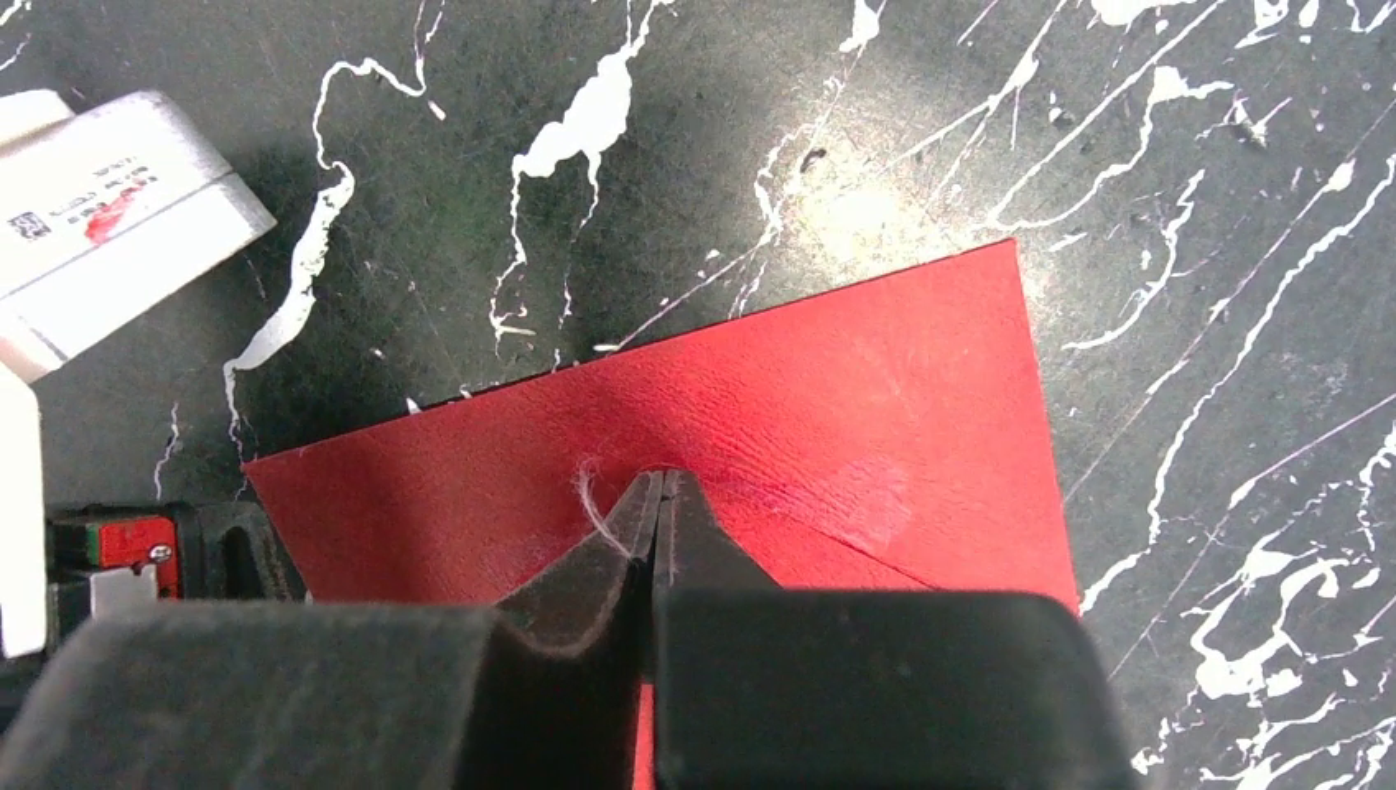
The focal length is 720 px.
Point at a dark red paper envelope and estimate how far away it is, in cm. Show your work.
Pixel: (845, 407)
Opposite edges: (298, 564), (1047, 424)
Apparent size = sqrt((1047 - 298)^2 + (564 - 424)^2) = 762 px
True size ≈ 16.5 cm
Distance from the camera = focal length * true size / apparent size = 720 * 16.5 / 762 = 15.6 cm
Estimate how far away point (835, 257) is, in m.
0.139
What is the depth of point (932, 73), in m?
0.128
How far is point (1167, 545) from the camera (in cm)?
15.8
